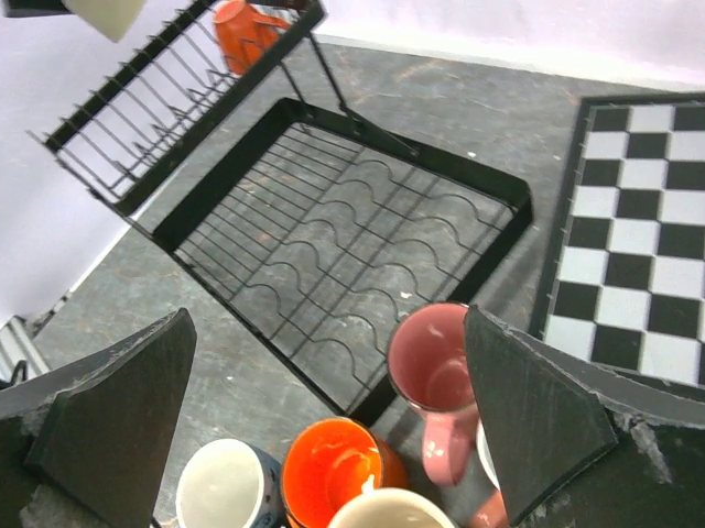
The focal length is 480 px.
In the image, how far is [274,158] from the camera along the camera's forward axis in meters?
0.706

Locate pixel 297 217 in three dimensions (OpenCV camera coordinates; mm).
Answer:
(-72, -61, 621)

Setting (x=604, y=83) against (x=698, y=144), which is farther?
(x=604, y=83)

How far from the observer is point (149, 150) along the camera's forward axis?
0.837m

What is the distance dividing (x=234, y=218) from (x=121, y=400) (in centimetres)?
59.7

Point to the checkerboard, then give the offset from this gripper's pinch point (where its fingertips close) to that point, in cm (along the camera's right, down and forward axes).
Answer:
(683, 231), offset (29.1, -4.5, 26.7)

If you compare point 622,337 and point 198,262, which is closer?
point 622,337

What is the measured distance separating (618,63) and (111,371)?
0.659m

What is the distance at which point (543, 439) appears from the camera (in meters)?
0.095

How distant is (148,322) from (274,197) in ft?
0.818

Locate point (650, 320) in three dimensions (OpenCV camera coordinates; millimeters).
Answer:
(239, 46, 390)

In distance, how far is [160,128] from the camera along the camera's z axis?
2.715 feet

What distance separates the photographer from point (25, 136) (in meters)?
0.691

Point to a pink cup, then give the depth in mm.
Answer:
(435,369), 449 mm

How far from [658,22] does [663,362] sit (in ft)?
1.230

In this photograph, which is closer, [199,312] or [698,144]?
[698,144]

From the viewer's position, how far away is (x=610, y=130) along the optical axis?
49.5cm

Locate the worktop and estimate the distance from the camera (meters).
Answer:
(237,380), 0.550 meters

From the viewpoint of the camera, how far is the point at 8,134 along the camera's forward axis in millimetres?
674

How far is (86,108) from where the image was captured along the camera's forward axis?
50.2 centimetres
